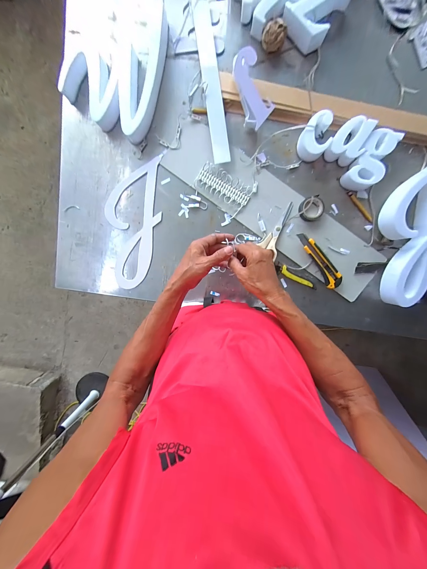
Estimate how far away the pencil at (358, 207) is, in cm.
54.0
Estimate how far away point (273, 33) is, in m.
0.464
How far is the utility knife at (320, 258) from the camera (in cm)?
55.0
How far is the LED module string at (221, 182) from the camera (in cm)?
54.4
